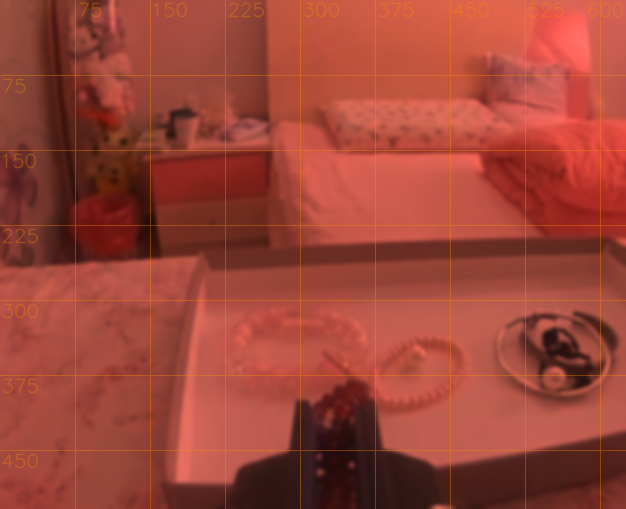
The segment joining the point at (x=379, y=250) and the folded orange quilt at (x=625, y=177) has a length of 1.03 meters.
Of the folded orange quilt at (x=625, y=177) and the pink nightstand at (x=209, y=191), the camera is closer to the folded orange quilt.
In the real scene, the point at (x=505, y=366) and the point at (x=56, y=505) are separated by 0.25 meters, point to point.
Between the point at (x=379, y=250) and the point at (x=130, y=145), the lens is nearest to the point at (x=379, y=250).
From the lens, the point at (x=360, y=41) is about 2.07 meters away.
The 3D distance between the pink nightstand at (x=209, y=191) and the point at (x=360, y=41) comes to 0.86 meters.
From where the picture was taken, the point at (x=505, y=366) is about 0.30 meters away.
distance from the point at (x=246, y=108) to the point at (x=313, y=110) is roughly 0.28 meters
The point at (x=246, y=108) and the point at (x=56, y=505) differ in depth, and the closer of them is the point at (x=56, y=505).
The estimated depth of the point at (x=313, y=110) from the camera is 2.14 meters.
